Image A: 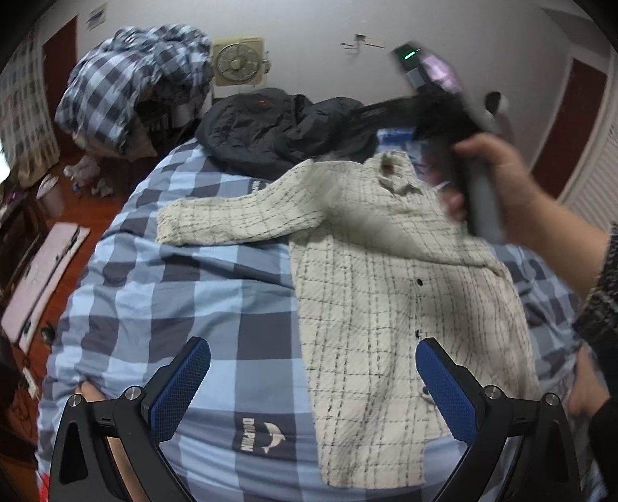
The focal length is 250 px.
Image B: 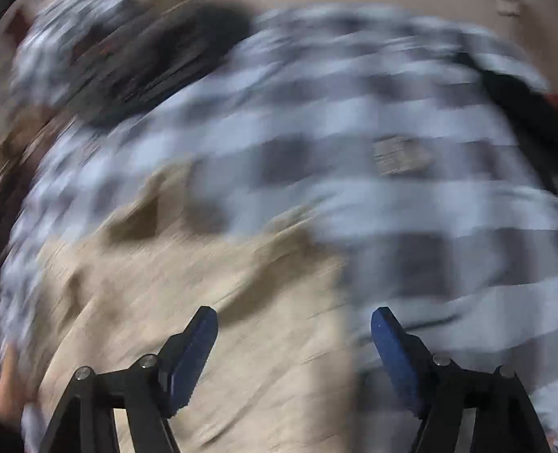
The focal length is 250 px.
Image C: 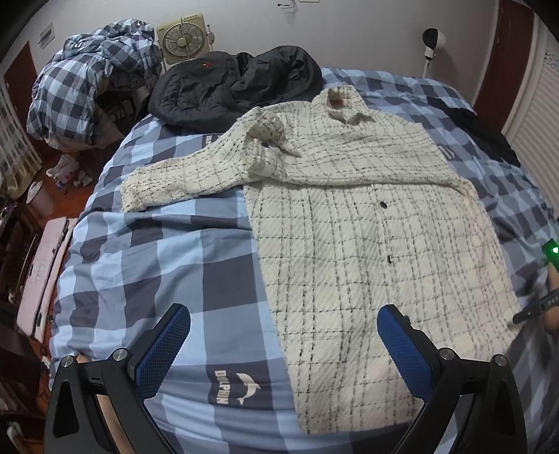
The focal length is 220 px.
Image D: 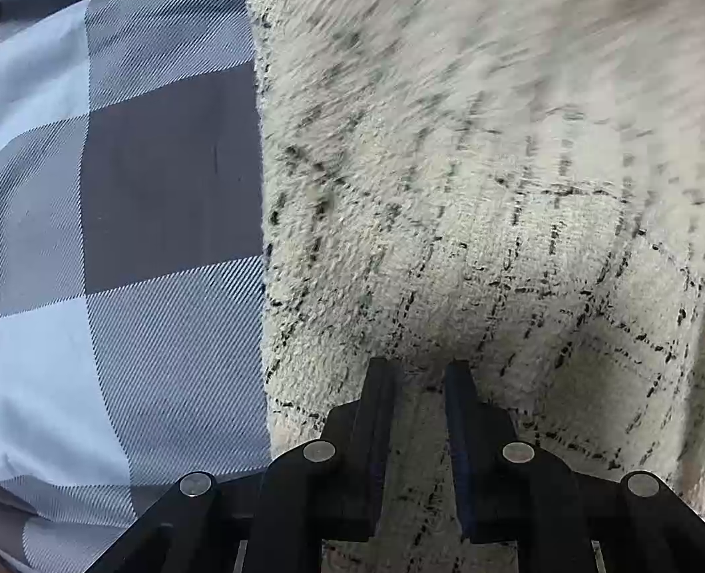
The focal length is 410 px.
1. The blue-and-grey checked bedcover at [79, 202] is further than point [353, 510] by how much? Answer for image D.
About 76 mm.
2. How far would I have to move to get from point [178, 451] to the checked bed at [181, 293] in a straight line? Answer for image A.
About 262 mm.
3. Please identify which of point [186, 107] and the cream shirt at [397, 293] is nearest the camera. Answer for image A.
The cream shirt at [397, 293].
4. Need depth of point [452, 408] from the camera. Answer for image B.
About 43 mm.
